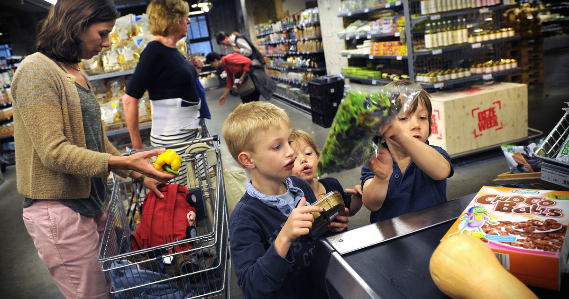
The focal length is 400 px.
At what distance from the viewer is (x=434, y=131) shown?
4602mm

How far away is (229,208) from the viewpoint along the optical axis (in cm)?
277

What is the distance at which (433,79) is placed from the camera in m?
4.72

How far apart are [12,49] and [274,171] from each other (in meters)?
17.4

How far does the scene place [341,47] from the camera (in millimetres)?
7746

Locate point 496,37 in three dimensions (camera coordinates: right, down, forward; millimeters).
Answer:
(2624, -1381, 4926)

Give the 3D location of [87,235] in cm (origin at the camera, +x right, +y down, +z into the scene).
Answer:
(-86, 38, 174)

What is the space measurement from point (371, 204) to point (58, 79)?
1.33 metres

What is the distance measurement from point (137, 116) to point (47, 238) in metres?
1.35

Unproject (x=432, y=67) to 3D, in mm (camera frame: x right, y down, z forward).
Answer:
(2008, -1115, 5398)

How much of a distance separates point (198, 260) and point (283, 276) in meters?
0.69

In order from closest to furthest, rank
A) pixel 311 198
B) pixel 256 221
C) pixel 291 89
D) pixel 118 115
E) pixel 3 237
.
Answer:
1. pixel 256 221
2. pixel 311 198
3. pixel 118 115
4. pixel 3 237
5. pixel 291 89

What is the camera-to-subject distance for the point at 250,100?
239 inches

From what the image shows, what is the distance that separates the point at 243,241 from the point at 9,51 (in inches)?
742

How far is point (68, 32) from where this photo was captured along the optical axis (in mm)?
1649

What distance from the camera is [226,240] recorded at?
6.78 feet

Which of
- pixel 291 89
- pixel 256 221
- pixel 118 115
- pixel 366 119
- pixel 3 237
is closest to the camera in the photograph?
pixel 366 119

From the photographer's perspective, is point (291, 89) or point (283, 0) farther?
point (283, 0)

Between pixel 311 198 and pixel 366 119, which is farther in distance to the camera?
pixel 311 198

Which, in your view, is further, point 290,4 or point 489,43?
point 290,4

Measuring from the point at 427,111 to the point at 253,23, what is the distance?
13.6 metres

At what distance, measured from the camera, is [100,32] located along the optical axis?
175cm

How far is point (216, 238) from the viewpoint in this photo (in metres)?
1.67
